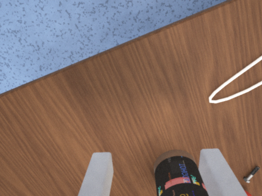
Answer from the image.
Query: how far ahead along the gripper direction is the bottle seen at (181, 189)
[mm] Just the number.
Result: 71
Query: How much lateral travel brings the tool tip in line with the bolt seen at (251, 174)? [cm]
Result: 16.5 right
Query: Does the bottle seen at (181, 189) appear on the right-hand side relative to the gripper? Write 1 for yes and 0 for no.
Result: 1
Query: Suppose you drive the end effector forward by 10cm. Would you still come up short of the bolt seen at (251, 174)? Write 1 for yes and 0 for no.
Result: 1
